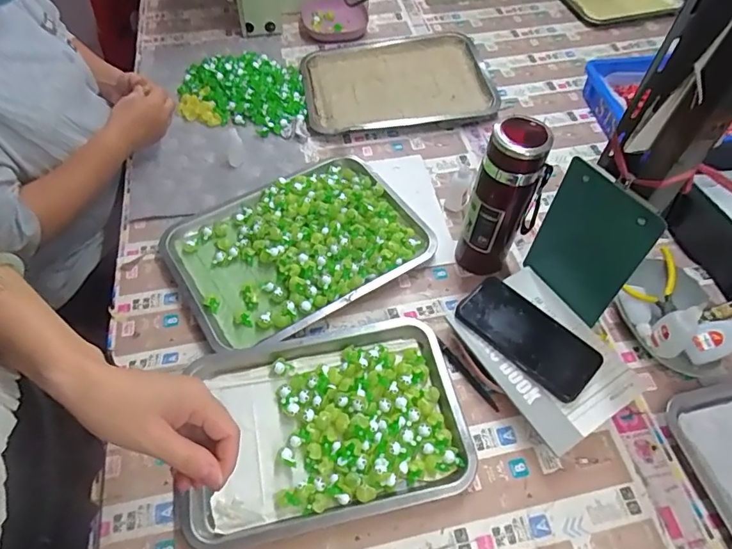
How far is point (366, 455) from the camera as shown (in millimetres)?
543

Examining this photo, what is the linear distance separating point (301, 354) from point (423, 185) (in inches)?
15.16

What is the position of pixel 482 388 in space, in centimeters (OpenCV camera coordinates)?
(14.1, 13.8, 60.0)

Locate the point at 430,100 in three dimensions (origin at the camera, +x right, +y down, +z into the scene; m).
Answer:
(0.133, -0.355, 1.011)

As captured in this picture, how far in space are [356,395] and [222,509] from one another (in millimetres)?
185

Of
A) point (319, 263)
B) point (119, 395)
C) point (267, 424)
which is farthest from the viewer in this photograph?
point (319, 263)

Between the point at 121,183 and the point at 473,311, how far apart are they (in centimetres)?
63.9

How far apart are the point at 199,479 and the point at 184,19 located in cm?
122.2

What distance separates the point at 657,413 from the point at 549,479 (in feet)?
0.55

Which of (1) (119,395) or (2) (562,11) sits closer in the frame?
(1) (119,395)

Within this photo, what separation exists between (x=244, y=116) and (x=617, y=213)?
70.0 cm

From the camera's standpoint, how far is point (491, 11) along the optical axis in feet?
4.08

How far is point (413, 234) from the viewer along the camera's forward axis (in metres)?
0.76

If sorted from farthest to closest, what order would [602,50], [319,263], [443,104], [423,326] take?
[602,50], [443,104], [319,263], [423,326]

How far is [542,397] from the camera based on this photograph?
55.9 centimetres

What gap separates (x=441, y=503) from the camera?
0.53 m

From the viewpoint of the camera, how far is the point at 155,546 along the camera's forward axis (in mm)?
504

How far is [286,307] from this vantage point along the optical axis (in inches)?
26.82

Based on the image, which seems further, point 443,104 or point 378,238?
point 443,104

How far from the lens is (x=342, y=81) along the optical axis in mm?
1050

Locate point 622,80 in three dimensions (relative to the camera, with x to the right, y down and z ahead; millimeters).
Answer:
(515, -389, 995)

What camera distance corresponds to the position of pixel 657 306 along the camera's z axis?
659mm

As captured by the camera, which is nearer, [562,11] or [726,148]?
[726,148]
